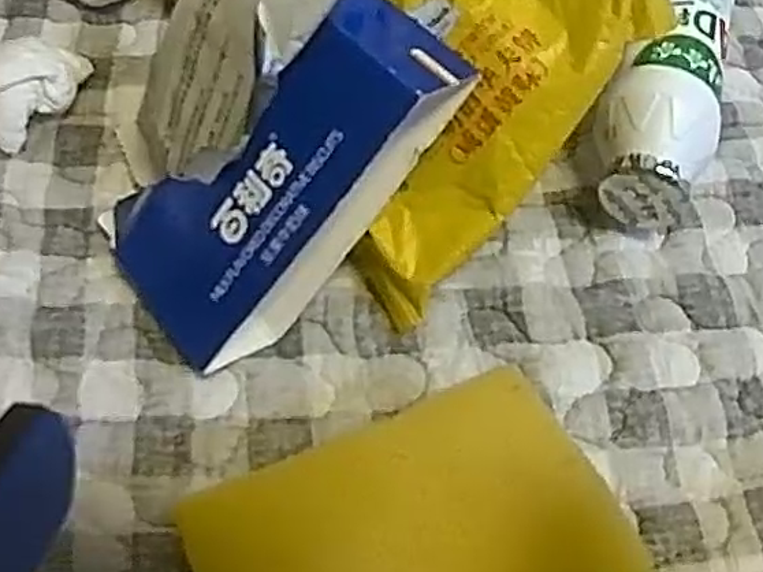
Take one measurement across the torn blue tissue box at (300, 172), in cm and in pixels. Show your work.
Physical size ≈ 10.3 cm
Endpoints: (153, 316), (439, 38)
Size in the image = sqrt((439 - 153)^2 + (316 - 38)^2) = 399 px
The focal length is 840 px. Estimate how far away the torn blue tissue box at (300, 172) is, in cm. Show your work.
Depth = focal length * physical size / size in the image = 840 * 10.3 / 399 = 21.7 cm
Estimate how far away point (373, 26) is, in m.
0.202
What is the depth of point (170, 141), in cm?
21.5
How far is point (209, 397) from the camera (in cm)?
20.7
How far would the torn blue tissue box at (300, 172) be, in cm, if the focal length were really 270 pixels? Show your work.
Depth = focal length * physical size / size in the image = 270 * 10.3 / 399 = 7.0 cm
